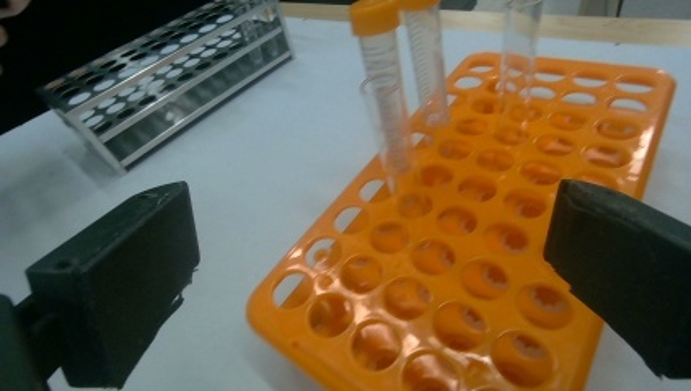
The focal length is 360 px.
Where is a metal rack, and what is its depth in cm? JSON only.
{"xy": [131, 98], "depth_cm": 33.9}
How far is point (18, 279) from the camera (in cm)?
27.1
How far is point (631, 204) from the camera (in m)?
0.07
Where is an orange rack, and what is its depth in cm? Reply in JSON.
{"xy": [413, 298], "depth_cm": 14.4}
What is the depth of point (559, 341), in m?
0.12
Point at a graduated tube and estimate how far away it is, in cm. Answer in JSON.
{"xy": [432, 111], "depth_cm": 20.5}
